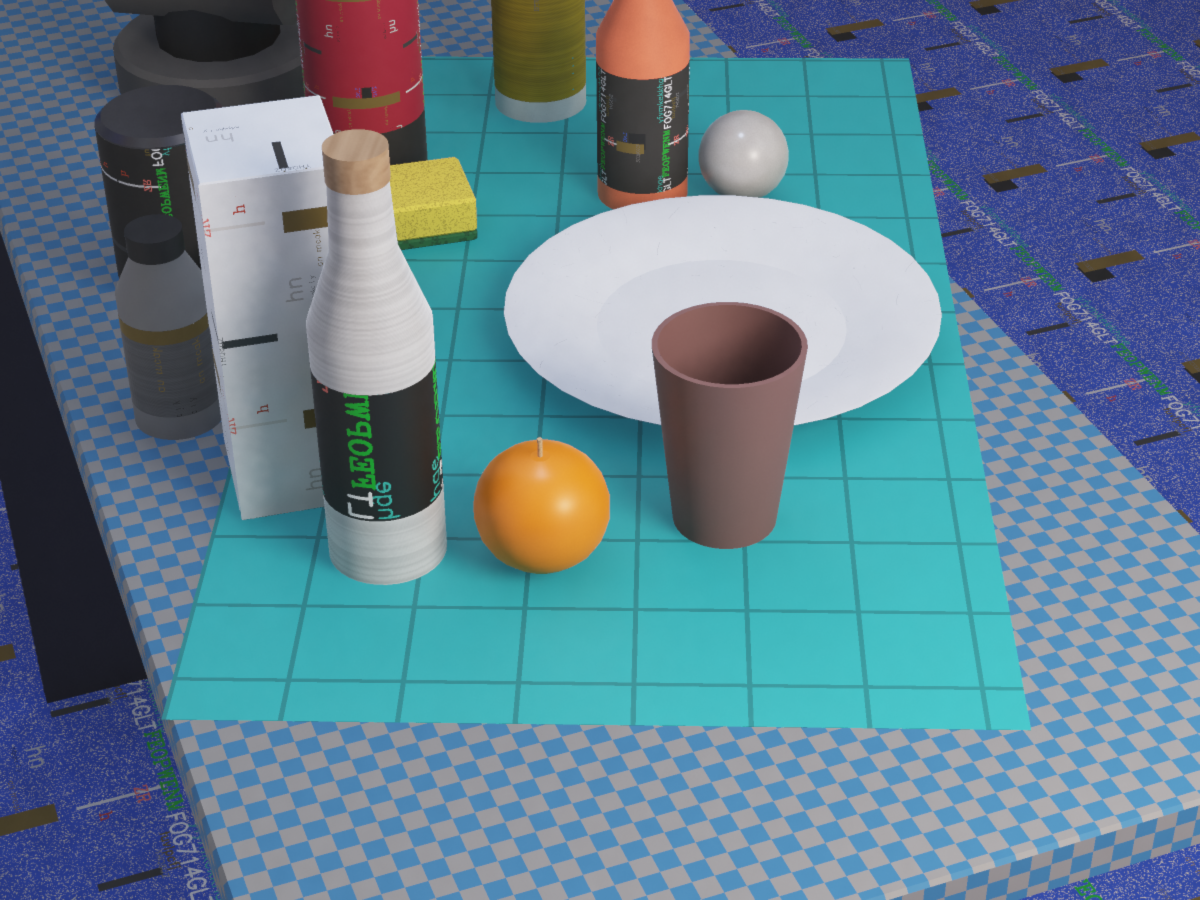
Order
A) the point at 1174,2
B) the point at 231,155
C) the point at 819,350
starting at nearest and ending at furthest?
1. the point at 231,155
2. the point at 819,350
3. the point at 1174,2

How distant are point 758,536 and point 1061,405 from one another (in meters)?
0.212

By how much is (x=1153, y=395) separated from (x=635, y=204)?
158.7 centimetres

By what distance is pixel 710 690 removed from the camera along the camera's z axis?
106.5cm

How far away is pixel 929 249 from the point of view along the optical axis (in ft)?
4.547

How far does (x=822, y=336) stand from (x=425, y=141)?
0.322 metres

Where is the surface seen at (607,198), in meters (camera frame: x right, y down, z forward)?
(0.005, -0.159, 1.429)

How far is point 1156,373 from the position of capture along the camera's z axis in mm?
2873

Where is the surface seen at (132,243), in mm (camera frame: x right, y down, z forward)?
(-242, -107, 1174)

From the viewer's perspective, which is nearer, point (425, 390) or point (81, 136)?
point (425, 390)

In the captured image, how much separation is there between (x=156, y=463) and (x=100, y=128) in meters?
0.212

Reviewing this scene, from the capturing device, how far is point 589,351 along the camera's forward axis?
128.5cm

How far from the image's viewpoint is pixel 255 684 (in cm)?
107.2

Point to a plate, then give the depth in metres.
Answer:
[721, 253], 1.374 metres

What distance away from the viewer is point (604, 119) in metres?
1.398

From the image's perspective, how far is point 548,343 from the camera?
128.1 cm

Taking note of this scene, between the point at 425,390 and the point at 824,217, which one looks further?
the point at 824,217

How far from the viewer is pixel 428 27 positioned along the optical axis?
5.394ft
